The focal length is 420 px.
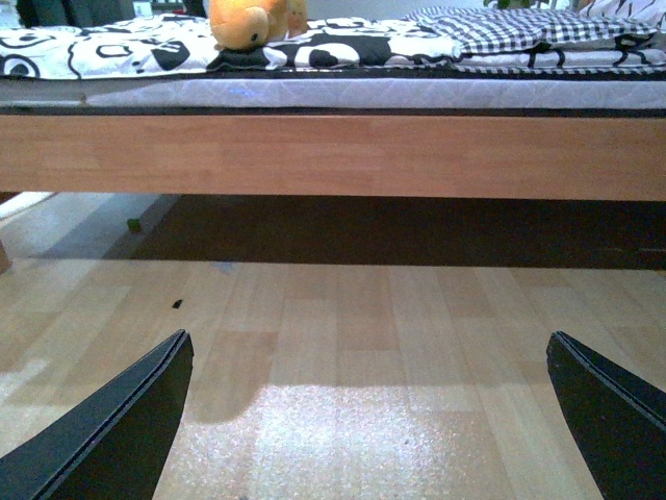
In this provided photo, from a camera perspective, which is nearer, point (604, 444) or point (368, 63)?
point (604, 444)

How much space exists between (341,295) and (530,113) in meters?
0.565

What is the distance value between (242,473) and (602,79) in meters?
0.975

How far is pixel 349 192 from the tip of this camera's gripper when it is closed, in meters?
0.784

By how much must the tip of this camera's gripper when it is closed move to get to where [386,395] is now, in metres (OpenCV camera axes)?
(0.090, 0.235, 0.656)

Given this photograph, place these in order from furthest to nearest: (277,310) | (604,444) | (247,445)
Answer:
(277,310), (247,445), (604,444)

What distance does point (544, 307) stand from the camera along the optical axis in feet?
3.164

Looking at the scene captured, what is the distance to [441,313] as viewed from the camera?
3.130 feet

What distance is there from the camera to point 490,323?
92.3 centimetres

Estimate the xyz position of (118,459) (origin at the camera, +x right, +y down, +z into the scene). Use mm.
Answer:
(-38, 36, 72)

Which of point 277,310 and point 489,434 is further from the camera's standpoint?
point 277,310

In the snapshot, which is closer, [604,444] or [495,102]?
[604,444]

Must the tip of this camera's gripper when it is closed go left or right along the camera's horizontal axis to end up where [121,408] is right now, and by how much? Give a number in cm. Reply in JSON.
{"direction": "left", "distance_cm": 4.5}

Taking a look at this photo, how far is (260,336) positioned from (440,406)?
39.1cm

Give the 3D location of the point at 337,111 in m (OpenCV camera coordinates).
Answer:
(0.010, -0.289, 0.838)

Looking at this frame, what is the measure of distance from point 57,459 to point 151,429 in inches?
0.84

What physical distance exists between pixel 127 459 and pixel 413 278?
101.8cm

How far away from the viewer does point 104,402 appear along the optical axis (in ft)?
0.243

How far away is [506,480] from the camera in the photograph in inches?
23.70

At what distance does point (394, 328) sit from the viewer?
91.2cm

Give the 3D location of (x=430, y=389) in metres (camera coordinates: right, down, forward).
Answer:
(0.181, 0.249, 0.767)

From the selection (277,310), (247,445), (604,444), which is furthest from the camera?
(277,310)

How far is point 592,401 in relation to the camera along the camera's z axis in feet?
0.279

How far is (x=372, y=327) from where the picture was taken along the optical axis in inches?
36.05

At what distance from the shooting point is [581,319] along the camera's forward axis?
0.929 meters

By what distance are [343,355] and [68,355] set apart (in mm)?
562

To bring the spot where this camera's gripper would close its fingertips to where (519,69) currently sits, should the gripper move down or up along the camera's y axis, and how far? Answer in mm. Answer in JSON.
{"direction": "up", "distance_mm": 394}
